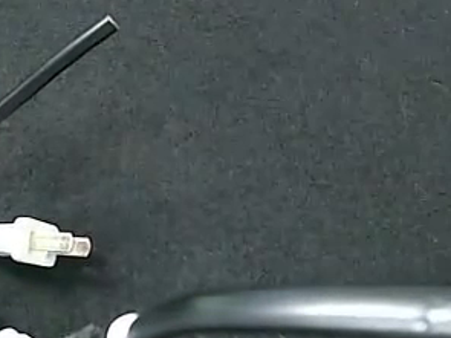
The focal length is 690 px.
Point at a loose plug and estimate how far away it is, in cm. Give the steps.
Pixel: (19, 240)
Edge pixels: (10, 258), (20, 217)
Apparent size = sqrt((20 - 10)^2 + (258 - 217)^2) = 42 px
Actual size ≈ 1.4 cm
Distance from the camera = focal length * actual size / apparent size = 690 * 1.4 / 42 = 23.0 cm
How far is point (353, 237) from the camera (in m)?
0.225
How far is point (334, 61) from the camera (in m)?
0.251
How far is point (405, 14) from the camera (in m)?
0.254
